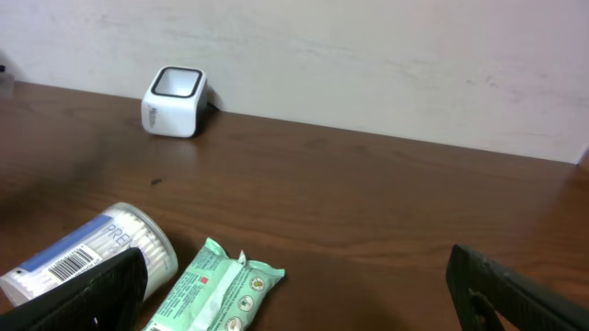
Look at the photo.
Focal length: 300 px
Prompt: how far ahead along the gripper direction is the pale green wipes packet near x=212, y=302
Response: 8.9 cm

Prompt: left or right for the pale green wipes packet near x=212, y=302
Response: left

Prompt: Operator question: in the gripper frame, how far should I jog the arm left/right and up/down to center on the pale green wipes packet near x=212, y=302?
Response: 6.1 cm to the left, then 11.8 cm down

